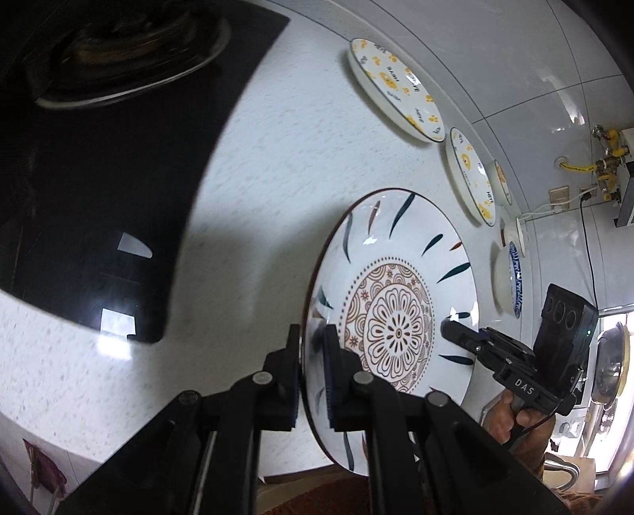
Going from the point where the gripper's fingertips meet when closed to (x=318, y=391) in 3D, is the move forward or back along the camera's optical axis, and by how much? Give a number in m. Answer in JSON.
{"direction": "back", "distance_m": 0.020}

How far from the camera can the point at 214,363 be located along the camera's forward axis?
12.0 centimetres

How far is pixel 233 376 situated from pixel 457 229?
346 millimetres

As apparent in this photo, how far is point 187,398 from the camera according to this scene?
2.43 inches

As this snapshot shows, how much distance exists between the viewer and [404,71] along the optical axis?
1.031 ft

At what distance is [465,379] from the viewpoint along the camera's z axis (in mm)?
184

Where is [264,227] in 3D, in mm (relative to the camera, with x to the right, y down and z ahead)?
(-31, -24, 149)

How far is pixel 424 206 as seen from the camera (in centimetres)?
16.3

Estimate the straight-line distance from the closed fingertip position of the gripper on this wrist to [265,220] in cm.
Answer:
7.3

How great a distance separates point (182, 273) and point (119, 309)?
0.041 metres

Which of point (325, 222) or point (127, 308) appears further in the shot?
point (325, 222)

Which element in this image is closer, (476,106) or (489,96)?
(489,96)

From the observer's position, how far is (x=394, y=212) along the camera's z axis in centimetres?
15.5

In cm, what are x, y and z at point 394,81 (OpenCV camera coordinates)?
(13.9, -31.7, 31.1)

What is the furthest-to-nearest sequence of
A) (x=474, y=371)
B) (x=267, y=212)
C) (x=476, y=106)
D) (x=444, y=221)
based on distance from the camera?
(x=476, y=106) → (x=474, y=371) → (x=444, y=221) → (x=267, y=212)

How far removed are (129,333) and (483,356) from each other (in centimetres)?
28.3

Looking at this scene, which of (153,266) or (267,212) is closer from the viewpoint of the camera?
(153,266)

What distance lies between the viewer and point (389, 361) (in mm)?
153

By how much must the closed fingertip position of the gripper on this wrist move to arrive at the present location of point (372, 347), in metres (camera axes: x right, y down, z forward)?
(0.037, 0.017, 0.014)

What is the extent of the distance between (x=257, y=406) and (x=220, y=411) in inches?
0.51

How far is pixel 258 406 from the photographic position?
0.066 metres

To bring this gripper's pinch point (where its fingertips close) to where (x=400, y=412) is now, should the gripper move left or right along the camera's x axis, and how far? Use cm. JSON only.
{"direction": "right", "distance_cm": 2.5}

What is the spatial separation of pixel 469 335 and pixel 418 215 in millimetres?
124

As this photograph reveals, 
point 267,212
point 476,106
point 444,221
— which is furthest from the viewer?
point 476,106

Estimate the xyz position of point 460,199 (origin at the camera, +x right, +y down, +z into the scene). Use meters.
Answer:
(0.252, -0.115, 0.352)

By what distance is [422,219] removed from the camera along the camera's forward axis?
0.167m
